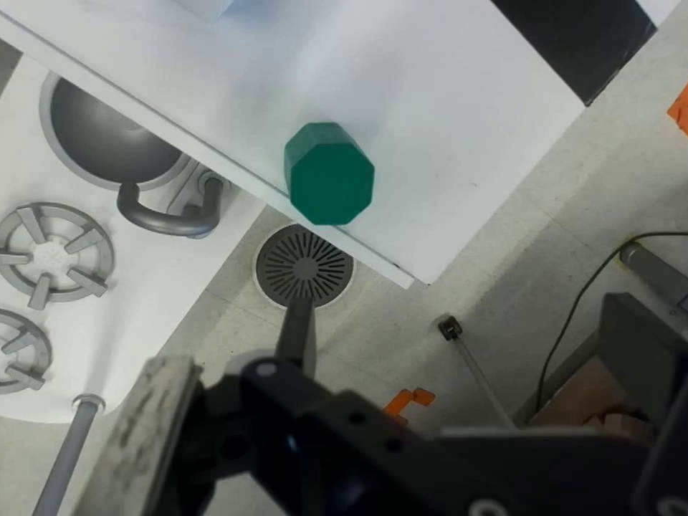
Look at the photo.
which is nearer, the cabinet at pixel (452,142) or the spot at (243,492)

the cabinet at pixel (452,142)

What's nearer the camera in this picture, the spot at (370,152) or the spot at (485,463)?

the spot at (485,463)

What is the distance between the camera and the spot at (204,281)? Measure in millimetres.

693 mm

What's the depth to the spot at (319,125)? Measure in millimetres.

252 mm

